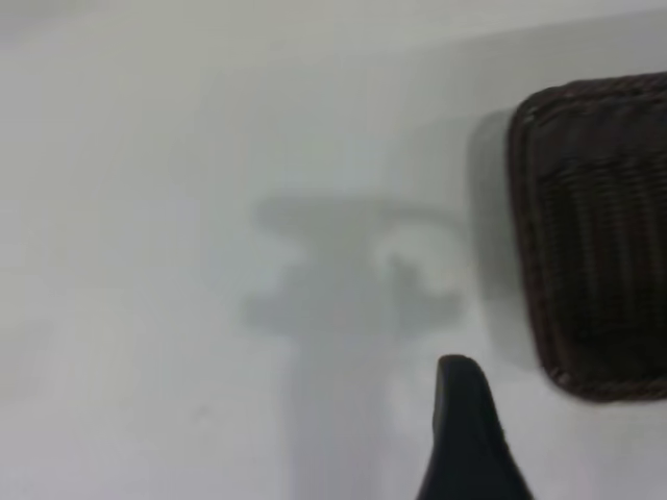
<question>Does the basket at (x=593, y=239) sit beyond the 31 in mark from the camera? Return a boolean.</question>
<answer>False</answer>
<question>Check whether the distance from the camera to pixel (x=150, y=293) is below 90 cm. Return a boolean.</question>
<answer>True</answer>
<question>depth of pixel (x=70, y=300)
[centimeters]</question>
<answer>50.7 cm from the camera.</answer>
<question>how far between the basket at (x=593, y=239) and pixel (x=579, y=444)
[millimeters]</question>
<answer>Roughly 155 mm.</answer>
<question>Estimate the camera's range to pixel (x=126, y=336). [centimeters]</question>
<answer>Roughly 50.4 cm.</answer>
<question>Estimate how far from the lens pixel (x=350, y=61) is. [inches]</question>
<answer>The depth is 19.7 in.</answer>
